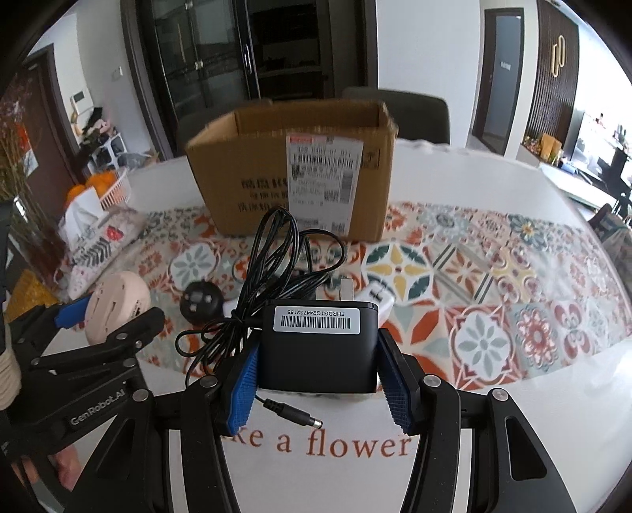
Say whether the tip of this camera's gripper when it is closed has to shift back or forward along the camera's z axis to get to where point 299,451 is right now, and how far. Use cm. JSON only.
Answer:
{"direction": "forward", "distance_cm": 3.9}

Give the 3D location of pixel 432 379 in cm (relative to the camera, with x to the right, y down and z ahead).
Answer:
(3.9, 3.8, 7.2)

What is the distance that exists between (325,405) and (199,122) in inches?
32.55

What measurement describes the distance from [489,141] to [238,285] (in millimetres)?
3811

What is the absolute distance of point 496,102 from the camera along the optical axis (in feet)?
6.82

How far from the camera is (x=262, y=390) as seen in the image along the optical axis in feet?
0.68

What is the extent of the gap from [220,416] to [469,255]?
13.24 inches

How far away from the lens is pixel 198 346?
9.30 inches

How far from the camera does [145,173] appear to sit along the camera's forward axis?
59.2 centimetres

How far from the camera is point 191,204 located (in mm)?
419

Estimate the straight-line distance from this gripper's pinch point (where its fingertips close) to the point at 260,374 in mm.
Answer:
42

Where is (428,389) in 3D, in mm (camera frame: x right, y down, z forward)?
(36, 39, 69)

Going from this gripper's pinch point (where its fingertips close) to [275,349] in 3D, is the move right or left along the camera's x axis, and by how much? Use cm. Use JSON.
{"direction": "left", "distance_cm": 2.0}

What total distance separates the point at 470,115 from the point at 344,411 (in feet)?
5.43

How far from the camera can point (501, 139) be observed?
248.3 centimetres

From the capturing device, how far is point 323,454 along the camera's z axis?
0.545 feet

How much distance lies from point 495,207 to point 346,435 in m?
0.44

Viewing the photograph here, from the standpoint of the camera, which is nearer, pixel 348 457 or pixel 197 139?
pixel 348 457

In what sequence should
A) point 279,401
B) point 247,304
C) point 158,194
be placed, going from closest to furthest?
point 247,304 → point 279,401 → point 158,194

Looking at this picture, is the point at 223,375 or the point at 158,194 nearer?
the point at 223,375

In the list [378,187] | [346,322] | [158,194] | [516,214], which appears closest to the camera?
[346,322]

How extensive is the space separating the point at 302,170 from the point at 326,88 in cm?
150.2

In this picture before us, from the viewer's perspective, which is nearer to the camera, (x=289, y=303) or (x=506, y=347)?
(x=289, y=303)

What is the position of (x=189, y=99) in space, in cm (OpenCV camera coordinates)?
(-90.4, -119.5, 118.5)

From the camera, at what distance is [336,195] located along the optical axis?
0.849 feet

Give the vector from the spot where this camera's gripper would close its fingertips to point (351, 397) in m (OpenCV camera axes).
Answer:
(0.028, 0.077, 0.068)

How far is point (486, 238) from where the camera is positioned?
0.31m
